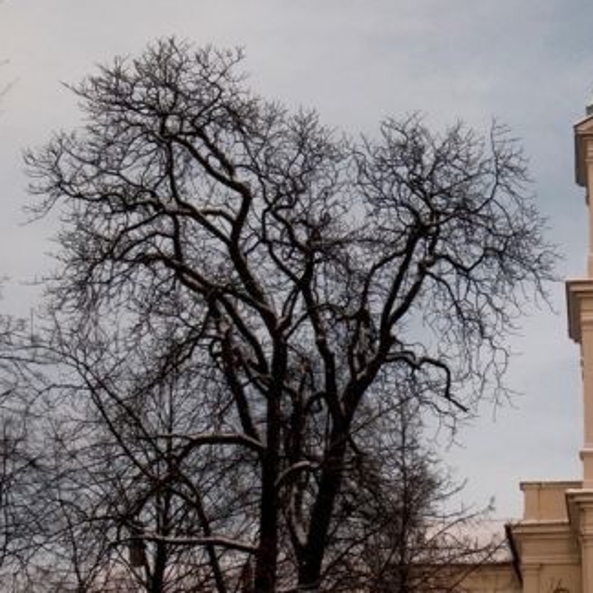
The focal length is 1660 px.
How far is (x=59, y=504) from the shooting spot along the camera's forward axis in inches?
1137

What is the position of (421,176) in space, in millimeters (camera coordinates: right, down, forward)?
(2071, -1969, 27550)

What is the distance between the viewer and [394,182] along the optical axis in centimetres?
2770

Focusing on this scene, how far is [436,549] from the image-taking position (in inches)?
1242

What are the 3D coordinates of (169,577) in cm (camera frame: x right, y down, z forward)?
(-243, 534, 3151)

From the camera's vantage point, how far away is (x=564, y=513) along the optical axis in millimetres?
47128

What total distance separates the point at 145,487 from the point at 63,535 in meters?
2.60

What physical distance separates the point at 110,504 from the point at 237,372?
11.0ft

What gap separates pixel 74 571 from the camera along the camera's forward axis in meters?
29.3

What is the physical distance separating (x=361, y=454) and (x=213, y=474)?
2847mm

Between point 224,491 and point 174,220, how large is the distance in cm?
498

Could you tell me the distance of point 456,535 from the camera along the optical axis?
5147 centimetres

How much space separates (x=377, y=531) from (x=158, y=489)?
4.49 m

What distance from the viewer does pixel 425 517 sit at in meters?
33.7

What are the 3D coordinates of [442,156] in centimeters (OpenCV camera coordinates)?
(241, -230, 2759)

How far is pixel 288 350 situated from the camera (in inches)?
1100

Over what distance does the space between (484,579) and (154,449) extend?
27.6m

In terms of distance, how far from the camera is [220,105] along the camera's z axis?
2696 cm
